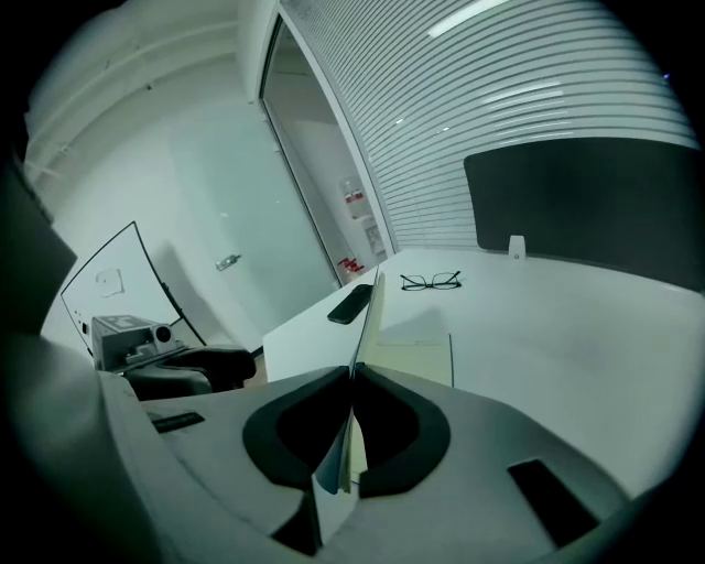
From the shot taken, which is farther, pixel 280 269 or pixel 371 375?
pixel 280 269

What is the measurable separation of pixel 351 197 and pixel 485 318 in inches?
68.51

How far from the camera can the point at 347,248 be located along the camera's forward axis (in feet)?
6.252

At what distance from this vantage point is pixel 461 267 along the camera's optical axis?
1.217 feet

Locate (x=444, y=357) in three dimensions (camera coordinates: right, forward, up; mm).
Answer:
(121, 192, -103)

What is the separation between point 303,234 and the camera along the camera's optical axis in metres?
1.406

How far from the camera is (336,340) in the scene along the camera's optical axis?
31.0 cm

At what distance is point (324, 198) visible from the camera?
1.678 m

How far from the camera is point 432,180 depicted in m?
0.430

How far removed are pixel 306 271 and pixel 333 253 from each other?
1.268 feet

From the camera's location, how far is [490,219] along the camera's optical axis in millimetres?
313

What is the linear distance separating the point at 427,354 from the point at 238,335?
71.69 inches

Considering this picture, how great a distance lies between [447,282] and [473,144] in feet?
1.145

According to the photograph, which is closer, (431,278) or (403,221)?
(431,278)

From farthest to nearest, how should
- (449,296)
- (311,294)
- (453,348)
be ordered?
(311,294) > (449,296) > (453,348)

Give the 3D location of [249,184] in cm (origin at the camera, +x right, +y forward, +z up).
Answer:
(-82.9, 110.6, 76.8)

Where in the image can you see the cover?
[369,313]

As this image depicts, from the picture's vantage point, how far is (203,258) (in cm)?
118.9

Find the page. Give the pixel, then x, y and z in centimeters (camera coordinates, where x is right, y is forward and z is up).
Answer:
[419, 354], at (9.4, 21.5, -10.5)
